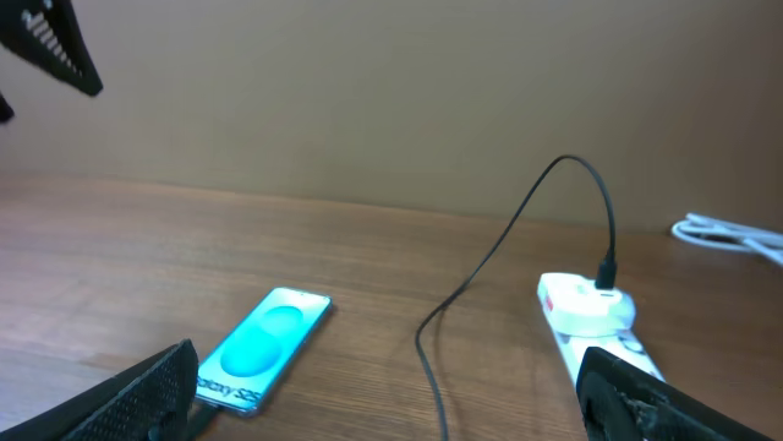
the phone @ [240, 371] depth value (cm): 32.0
the phone @ [240, 371] alignment move from the tool axis (cm): left 12.0 / down 17.4
